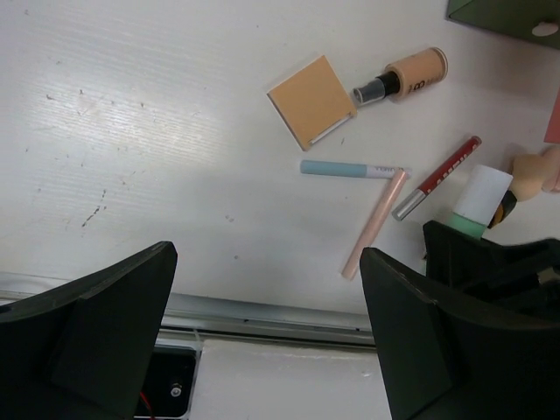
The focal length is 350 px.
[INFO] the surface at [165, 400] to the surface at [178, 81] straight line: 0.314 m
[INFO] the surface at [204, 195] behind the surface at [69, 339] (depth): 0.257 m
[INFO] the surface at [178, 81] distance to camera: 0.315 m
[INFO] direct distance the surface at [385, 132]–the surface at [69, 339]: 0.351 m
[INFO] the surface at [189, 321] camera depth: 0.358 m
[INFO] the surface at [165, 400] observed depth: 0.347 m
